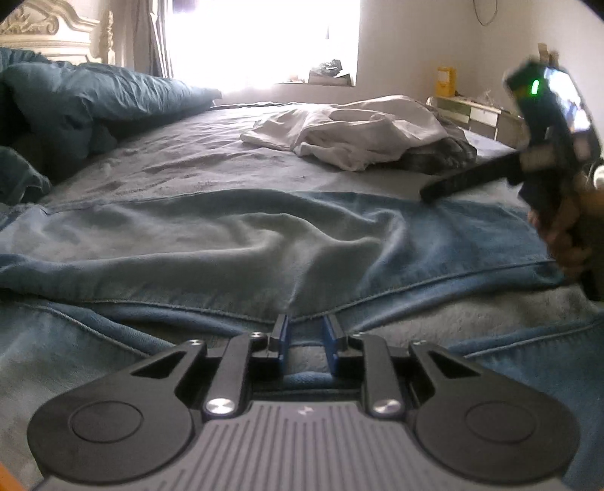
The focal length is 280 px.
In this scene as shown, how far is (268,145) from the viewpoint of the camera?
493mm

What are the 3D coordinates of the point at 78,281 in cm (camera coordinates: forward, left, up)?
(14.2, 15.1, -1.6)

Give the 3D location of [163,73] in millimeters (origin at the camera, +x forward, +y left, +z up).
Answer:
(1531, 1029, 1323)

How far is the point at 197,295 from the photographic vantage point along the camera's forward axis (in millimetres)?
151

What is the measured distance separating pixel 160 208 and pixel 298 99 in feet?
7.14

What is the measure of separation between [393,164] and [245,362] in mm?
393

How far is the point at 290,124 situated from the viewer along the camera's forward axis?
0.53 metres

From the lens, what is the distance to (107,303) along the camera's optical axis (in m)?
0.14

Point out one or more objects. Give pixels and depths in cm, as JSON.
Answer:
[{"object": "white garment", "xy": [351, 128], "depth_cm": 36.9}, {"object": "blue jeans", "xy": [264, 242], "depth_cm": 19.1}]

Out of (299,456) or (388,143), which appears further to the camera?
(388,143)

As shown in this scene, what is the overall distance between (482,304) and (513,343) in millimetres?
39

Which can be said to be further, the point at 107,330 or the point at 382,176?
the point at 382,176

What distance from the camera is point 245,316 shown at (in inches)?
5.67

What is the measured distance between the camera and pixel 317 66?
6.753 feet

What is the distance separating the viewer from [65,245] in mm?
204

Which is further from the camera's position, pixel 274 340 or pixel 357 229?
pixel 357 229

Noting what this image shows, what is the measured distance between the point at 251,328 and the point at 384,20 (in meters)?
2.53

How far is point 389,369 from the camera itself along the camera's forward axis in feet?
0.25
